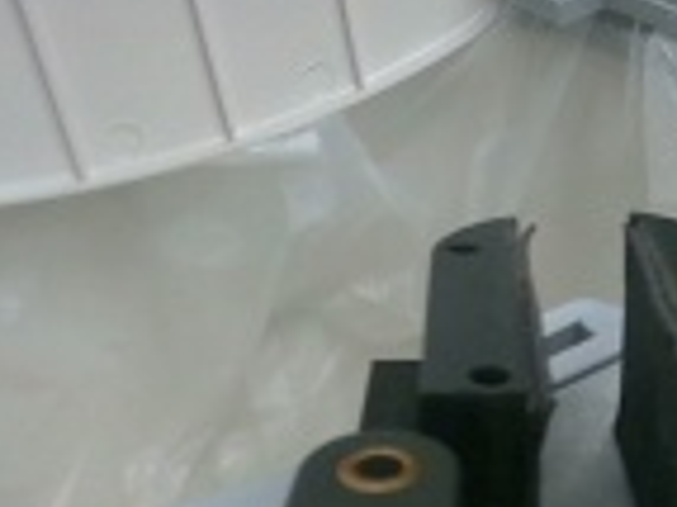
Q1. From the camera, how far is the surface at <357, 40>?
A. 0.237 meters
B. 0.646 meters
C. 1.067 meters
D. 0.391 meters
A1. A. 0.237 meters

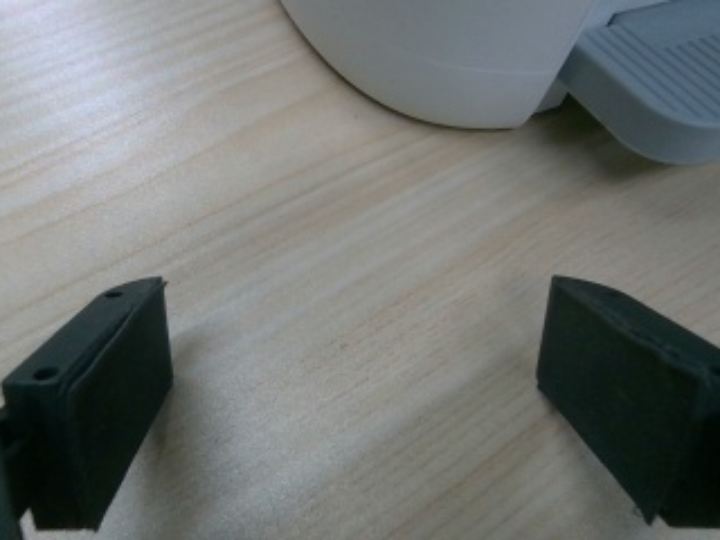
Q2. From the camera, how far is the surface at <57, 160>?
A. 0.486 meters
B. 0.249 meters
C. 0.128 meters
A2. C. 0.128 meters

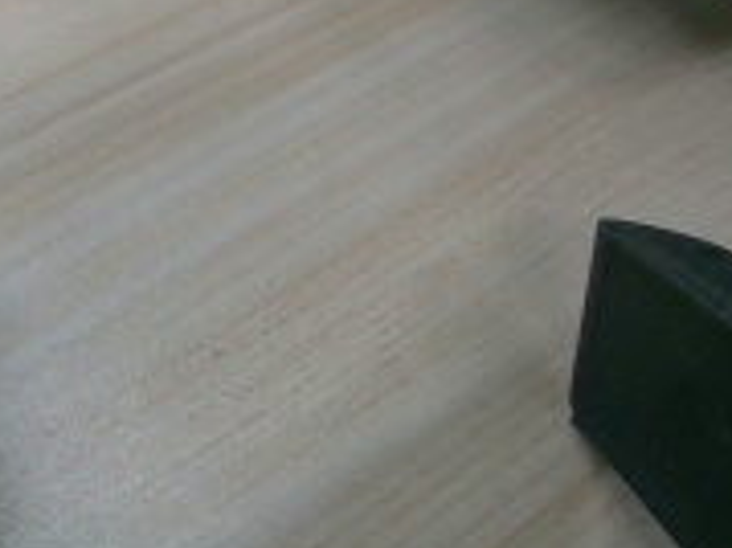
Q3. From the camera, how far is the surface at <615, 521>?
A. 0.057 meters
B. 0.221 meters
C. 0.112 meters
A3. C. 0.112 meters

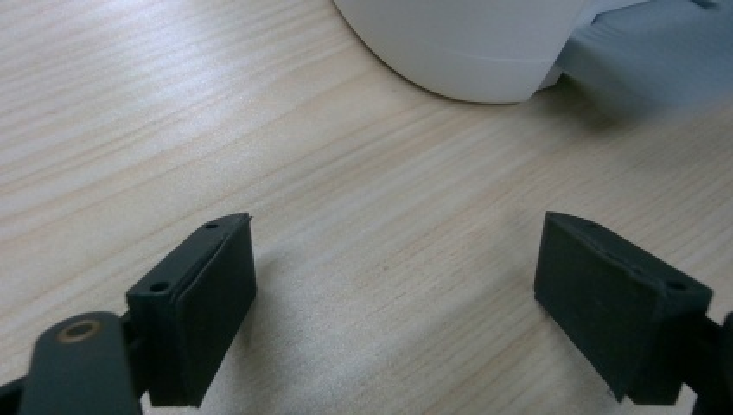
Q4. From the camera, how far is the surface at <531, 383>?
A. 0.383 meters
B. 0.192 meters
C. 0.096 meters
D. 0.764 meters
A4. C. 0.096 meters

